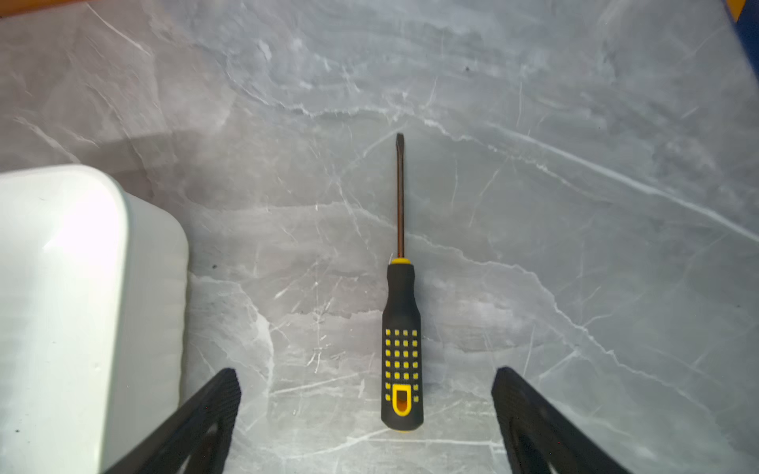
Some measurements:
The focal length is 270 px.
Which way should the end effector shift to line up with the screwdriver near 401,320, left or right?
right
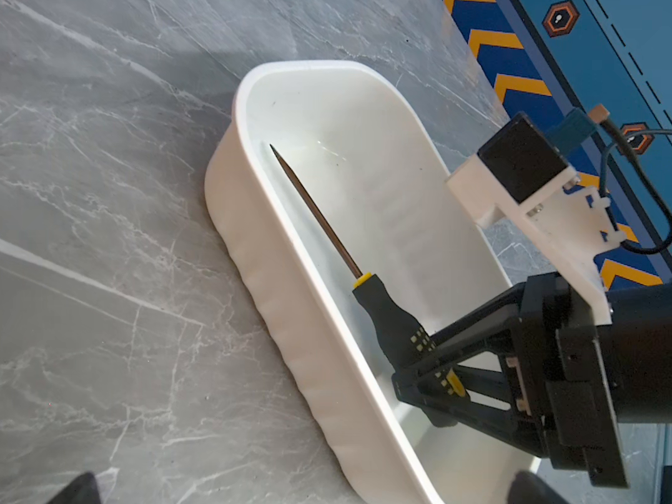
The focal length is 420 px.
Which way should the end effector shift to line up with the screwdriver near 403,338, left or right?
right
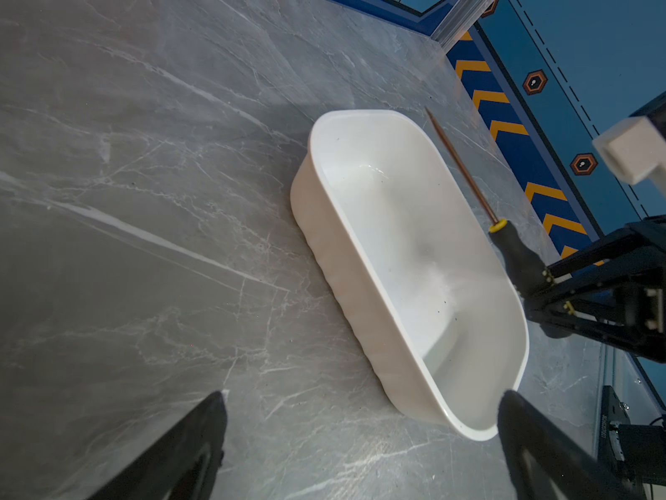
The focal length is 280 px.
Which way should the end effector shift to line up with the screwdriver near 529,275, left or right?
right
